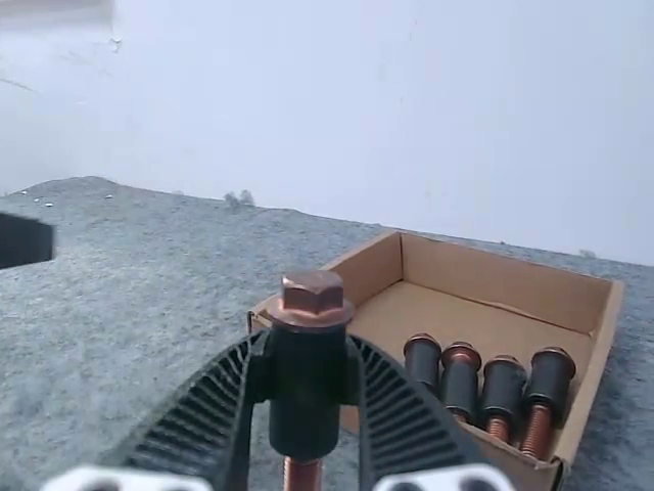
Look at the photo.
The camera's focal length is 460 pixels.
Q1. please estimate depth for point (550, 256)
A1. 419 mm

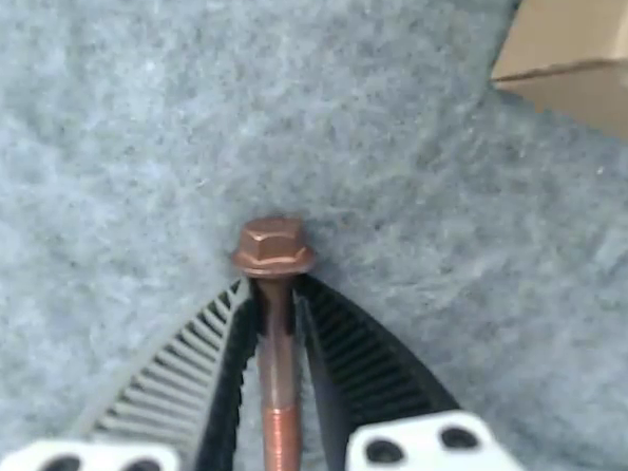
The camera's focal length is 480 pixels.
Q2. please estimate depth for the copper bolt seen at (274, 296)
A2. 112 mm

